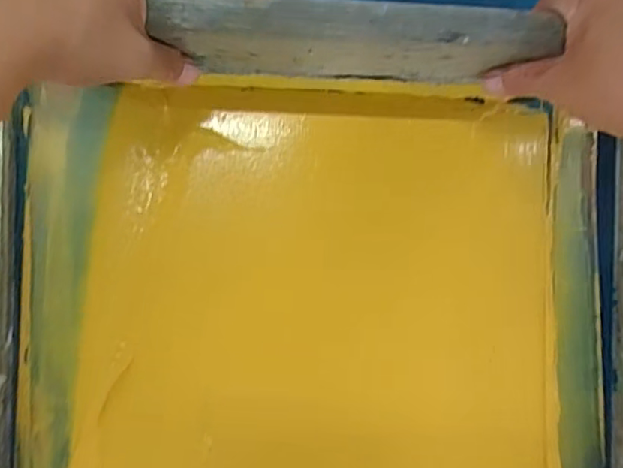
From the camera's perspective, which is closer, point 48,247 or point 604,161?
point 48,247

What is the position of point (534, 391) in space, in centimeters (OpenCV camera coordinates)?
(18.1, 12.8, 45.0)

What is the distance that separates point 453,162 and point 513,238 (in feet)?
0.26

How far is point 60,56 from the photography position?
0.27 meters

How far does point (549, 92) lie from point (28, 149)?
36.3 centimetres

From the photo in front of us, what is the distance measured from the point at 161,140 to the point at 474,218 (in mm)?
255

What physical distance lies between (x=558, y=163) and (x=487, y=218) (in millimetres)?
74

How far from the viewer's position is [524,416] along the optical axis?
451 millimetres

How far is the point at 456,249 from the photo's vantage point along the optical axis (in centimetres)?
45.7

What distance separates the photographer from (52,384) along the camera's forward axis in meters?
0.41

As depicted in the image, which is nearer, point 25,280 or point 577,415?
point 25,280

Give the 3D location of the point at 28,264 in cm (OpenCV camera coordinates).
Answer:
(-21.0, 2.2, 41.1)

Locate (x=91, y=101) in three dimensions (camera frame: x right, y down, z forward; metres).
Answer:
(-0.165, -0.100, 0.416)

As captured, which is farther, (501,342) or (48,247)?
(501,342)

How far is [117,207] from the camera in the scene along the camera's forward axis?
1.362 feet

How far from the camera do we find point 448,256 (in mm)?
459

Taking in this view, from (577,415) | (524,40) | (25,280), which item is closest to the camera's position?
(524,40)

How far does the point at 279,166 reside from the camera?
0.43 metres

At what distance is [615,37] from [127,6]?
0.831 ft

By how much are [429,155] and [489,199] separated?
0.06 metres

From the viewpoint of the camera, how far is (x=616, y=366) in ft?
1.47

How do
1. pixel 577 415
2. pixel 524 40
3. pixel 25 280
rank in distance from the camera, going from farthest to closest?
pixel 577 415
pixel 25 280
pixel 524 40

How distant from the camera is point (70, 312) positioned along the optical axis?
41.6cm
